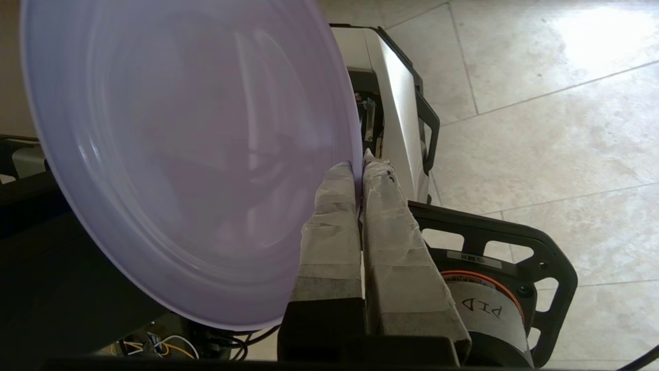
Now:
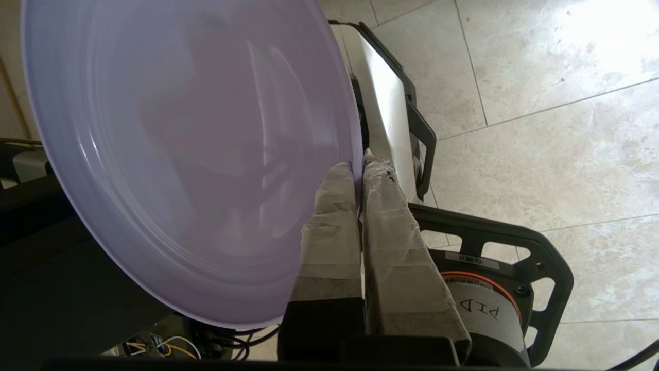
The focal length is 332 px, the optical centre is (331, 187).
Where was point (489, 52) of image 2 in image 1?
[479, 52]
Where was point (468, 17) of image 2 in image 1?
[461, 23]
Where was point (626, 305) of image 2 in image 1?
[598, 271]
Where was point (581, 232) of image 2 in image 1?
[558, 206]
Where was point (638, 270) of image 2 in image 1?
[607, 239]
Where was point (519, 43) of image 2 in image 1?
[503, 44]
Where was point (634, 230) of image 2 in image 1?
[602, 203]
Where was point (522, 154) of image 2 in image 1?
[507, 139]
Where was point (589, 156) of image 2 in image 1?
[563, 140]
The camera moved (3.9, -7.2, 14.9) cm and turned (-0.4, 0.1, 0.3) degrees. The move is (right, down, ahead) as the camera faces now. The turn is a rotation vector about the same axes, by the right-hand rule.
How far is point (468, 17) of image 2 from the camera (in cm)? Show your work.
In image 1: (461, 23)
Lens distortion: small
Corrected for the turn = (461, 23) rotated by (0.4, -0.1, -0.3) degrees = (460, 20)
Parallax in x = 460 − 468 = -8 px, too small to triangulate
Depth by eye ≈ 75.5 cm
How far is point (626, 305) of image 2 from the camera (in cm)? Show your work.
In image 1: (598, 271)
Lens distortion: small
Corrected for the turn = (598, 271) rotated by (0.4, -0.1, -0.3) degrees = (597, 267)
Parallax in y = 267 − 305 = -38 px
Pixels from centre = 267 − 187 = 80 px
Depth = (focal length × move down − pixels from centre × move ahead) / parallax = (332 × (-7.2) − 80 × 14.9) / (-38) = (-2390.4 − 1192) / (-38) = -3582.4 / (-38) = 94.3 cm
